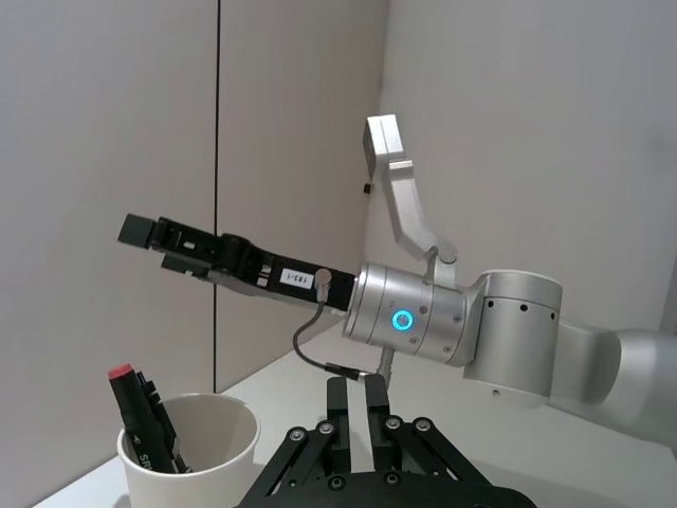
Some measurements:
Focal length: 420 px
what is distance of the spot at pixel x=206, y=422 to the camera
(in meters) 0.306 m
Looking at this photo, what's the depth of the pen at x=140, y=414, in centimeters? 26.4 cm
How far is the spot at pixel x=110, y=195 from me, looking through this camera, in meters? 0.358 m
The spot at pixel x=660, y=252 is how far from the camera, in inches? 24.1 in
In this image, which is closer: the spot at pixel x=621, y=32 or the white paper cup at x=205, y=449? The white paper cup at x=205, y=449
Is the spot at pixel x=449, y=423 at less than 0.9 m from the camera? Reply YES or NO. YES
